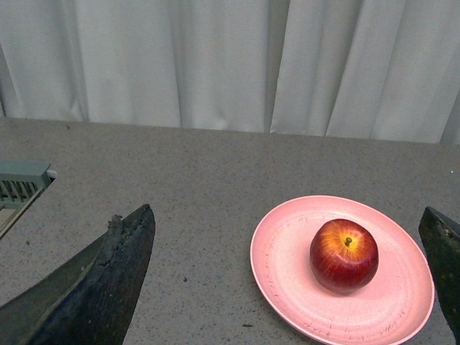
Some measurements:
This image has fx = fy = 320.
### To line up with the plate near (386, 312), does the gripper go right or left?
Right

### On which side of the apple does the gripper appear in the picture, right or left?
Left

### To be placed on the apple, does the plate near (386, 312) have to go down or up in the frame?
Up

